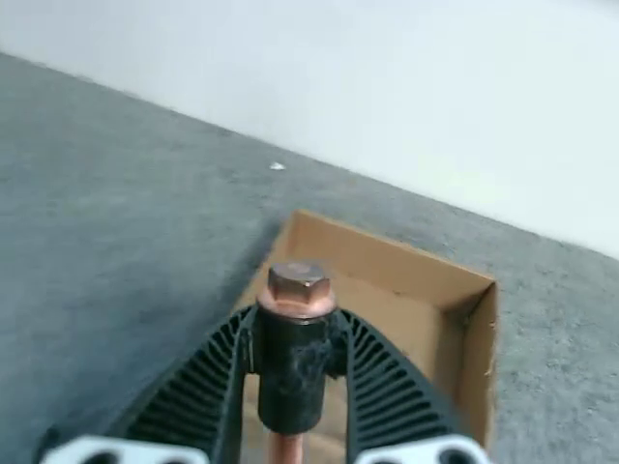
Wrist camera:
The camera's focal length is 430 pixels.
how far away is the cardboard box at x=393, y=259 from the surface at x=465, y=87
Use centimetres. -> 16.3 cm
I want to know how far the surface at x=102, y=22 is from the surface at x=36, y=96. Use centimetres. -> 10.8 cm
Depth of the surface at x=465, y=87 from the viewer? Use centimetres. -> 36.8 cm
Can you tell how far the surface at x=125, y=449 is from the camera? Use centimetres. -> 7.0 cm
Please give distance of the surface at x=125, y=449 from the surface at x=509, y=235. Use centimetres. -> 41.5 cm
